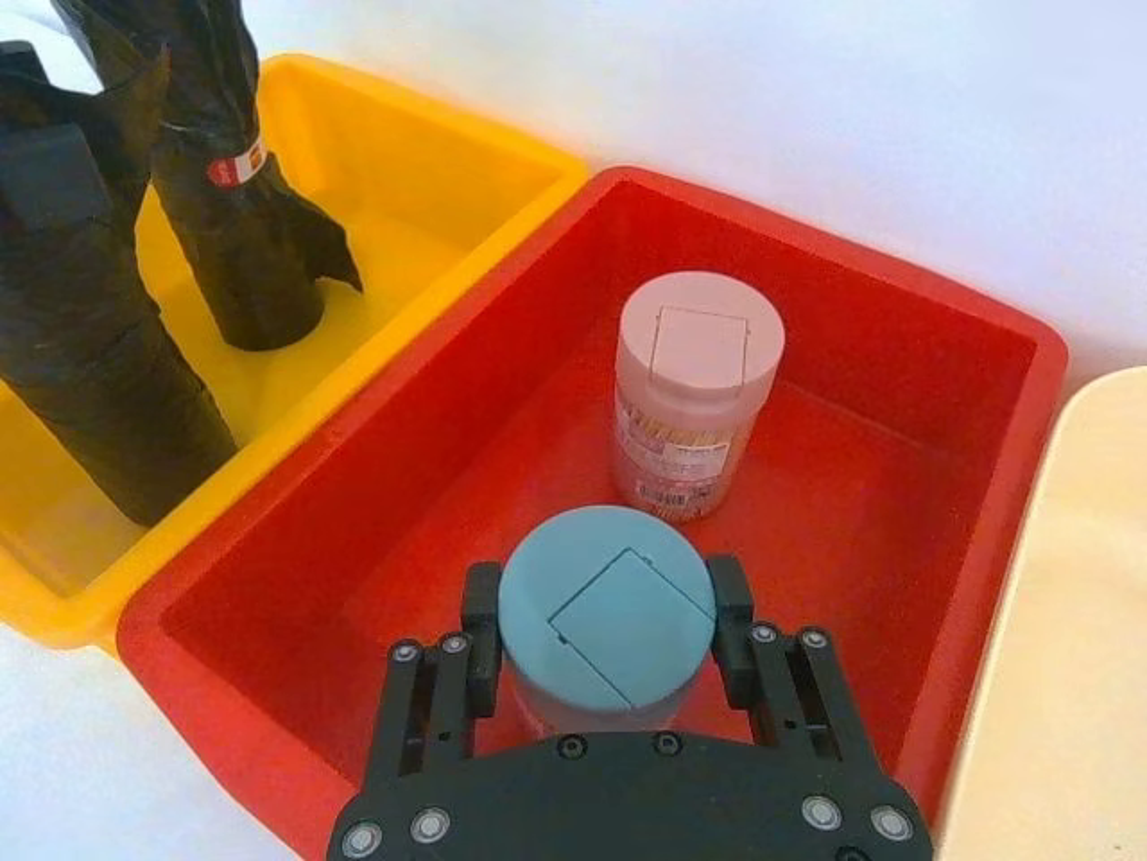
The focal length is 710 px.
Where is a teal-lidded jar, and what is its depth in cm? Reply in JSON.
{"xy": [606, 614], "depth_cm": 14.2}
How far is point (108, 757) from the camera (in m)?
0.217
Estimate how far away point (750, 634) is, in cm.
14.1
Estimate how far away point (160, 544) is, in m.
0.178
